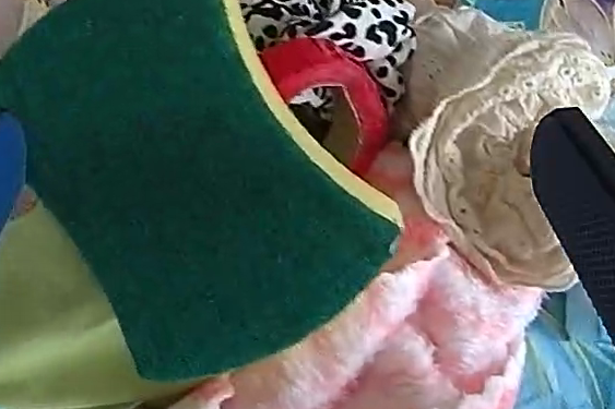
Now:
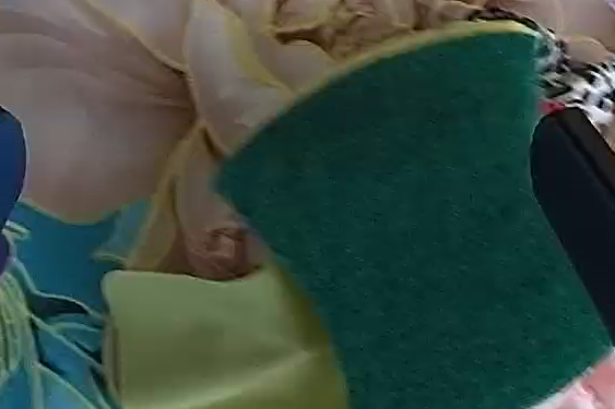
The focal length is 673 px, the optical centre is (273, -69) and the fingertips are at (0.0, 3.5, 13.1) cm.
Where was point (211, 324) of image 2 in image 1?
[20, 275]
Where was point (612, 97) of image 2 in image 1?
[385, 29]
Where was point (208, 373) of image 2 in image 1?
[28, 325]
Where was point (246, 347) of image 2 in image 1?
[52, 295]
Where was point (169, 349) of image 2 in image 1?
out of view
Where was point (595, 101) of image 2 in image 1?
[364, 35]
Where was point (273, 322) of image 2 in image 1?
[68, 267]
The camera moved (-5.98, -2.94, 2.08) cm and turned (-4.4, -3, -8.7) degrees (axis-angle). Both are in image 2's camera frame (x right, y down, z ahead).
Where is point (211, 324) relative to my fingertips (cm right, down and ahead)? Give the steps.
Same point in image 1: (20, 275)
Lens distortion: too large to triangulate
Depth by eye ≈ 15.2 cm
Right of the camera ≈ -1.6 cm
Down from the camera ≈ 10.2 cm
Offset = (right, down, depth) − fingertips = (-1.6, 10.2, 15.2) − (0.0, 3.5, 13.1) = (-1.6, 6.7, 2.1) cm
If I closed now, would that point be between the fingertips? no
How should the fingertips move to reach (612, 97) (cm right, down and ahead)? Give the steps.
Same point in image 1: (385, 29)
Lens distortion: too large to triangulate
Depth by eye ≈ 17.5 cm
Right of the camera ≈ 9.9 cm
Down from the camera ≈ 4.9 cm
Offset = (right, down, depth) − fingertips = (9.9, 4.9, 17.5) − (0.0, 3.5, 13.1) = (9.9, 1.4, 4.4) cm
If I closed now, would that point be between the fingertips? no
